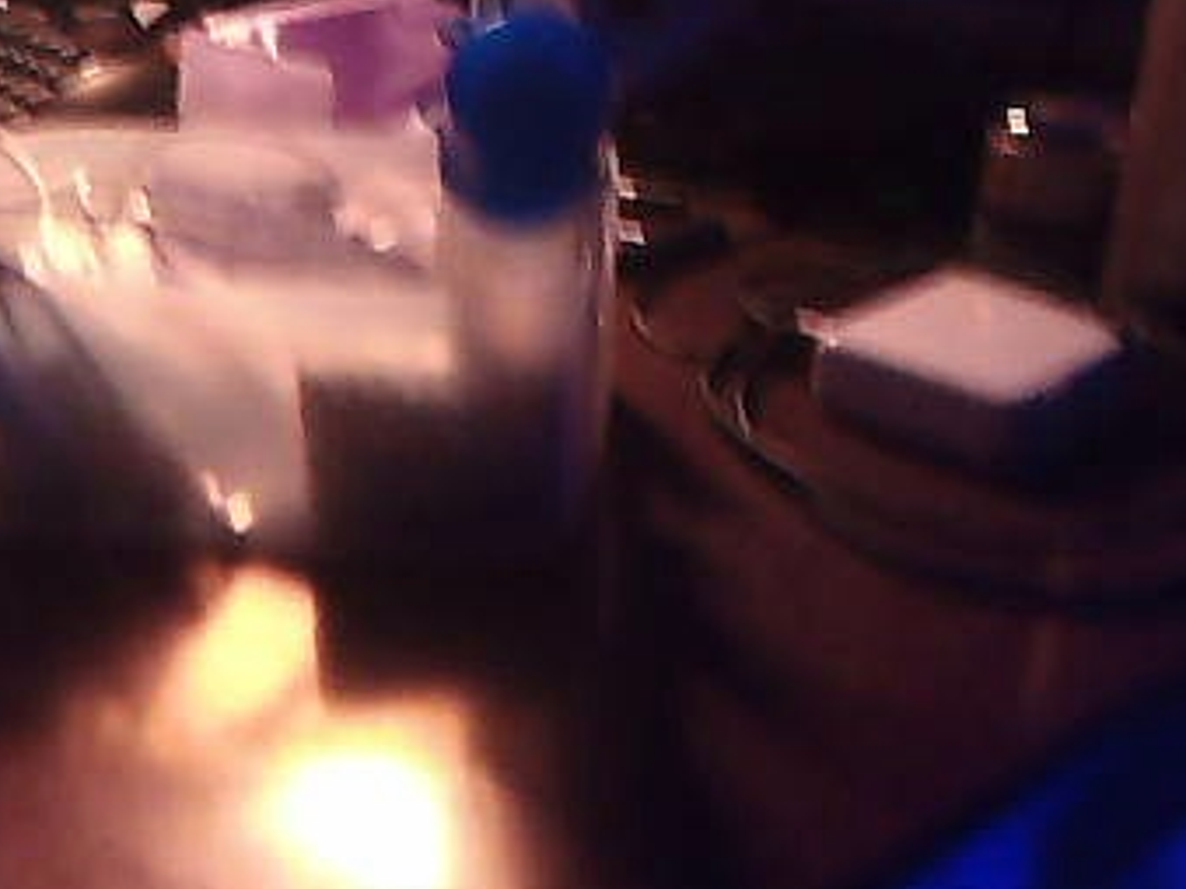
Determine whether the blue cap is narrower than 62 mm. Return a boolean. -> true
